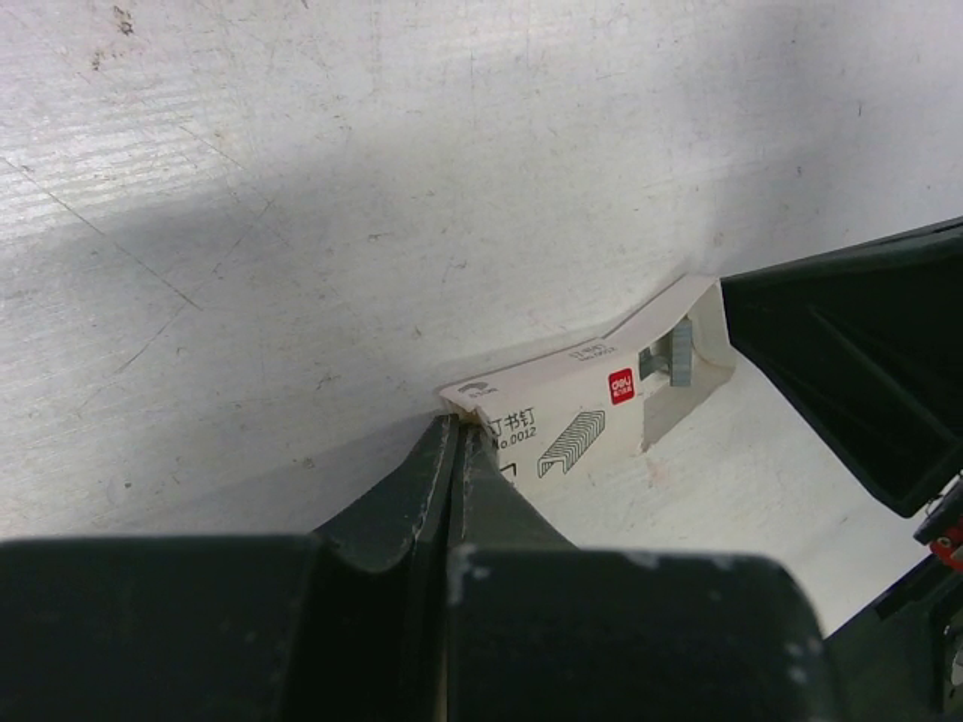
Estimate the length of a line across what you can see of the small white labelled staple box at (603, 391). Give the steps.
Real size ≈ 3.3 cm
Endpoints: (582, 344), (633, 454)
Apparent size = sqrt((633 - 582)^2 + (454 - 344)^2) = 121 px
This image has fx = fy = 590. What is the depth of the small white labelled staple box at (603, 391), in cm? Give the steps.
Depth = focal length * real size / apparent size = 590 * 3.3 / 121 = 16.1 cm
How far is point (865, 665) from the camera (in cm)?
28.6
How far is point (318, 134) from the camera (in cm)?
12.5
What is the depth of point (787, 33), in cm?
18.4
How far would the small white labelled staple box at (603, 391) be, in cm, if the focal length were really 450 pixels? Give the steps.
Depth = focal length * real size / apparent size = 450 * 3.3 / 121 = 12.3 cm
